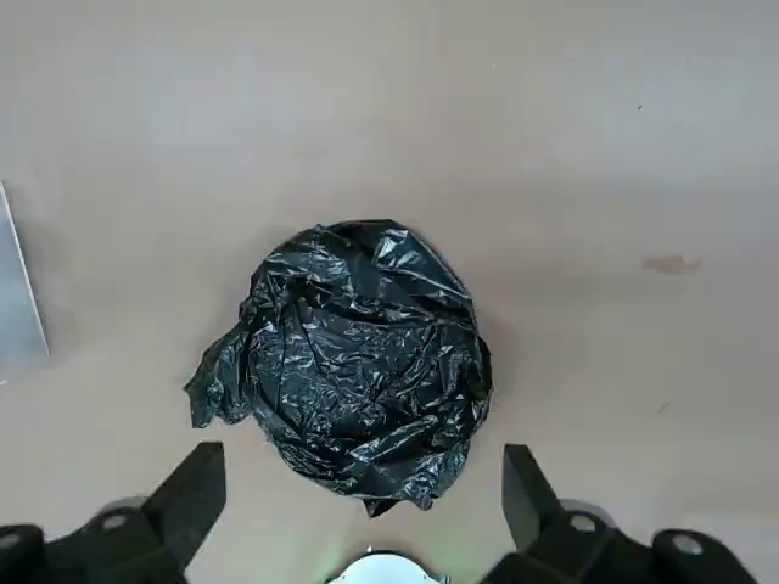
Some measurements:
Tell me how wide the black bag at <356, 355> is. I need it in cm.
Approximately 32.8 cm.
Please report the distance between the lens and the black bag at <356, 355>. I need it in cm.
62.0 cm.
